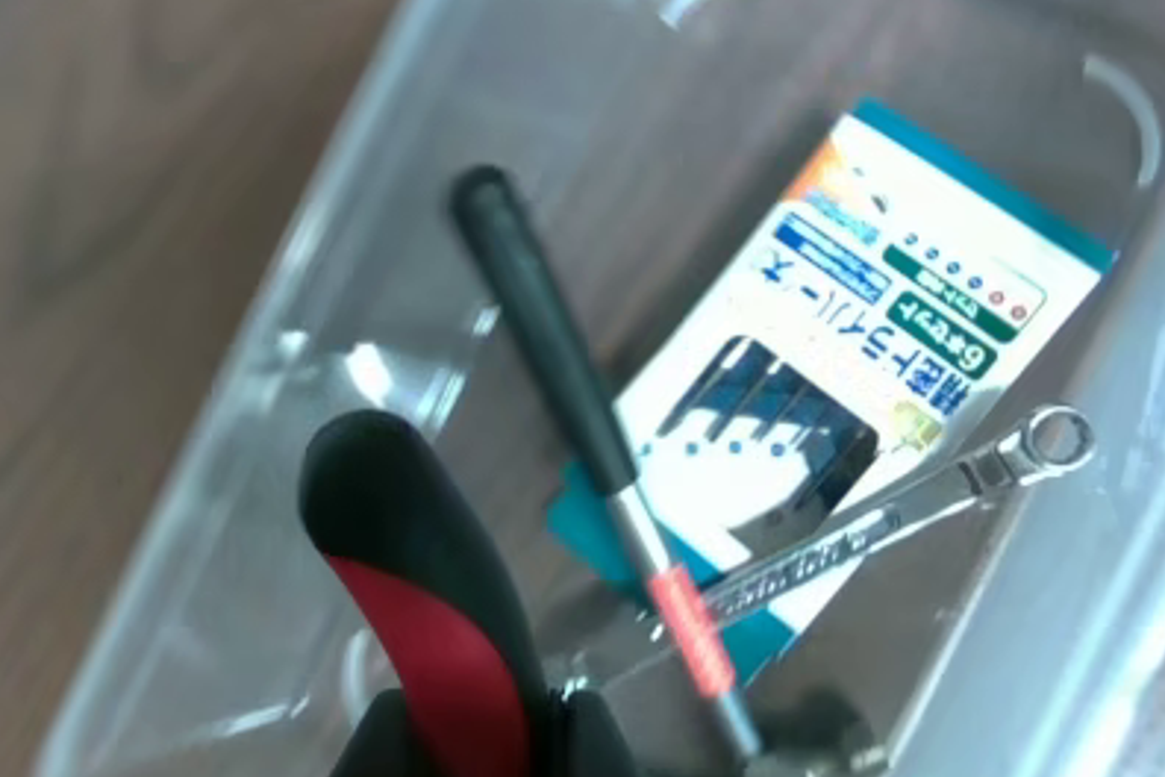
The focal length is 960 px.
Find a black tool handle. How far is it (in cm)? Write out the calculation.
Pixel: (483, 198)
Opposite edges: (468, 170), (626, 486)
Size in the image = √((626 - 468)² + (486 - 170)²) = 353 px
True size ≈ 8.9 cm
Depth = focal length × true size / size in the image = 960 × 8.9 / 353 = 24.2 cm
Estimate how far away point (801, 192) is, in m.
0.266
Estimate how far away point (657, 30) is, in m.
0.311
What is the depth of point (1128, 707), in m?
0.244
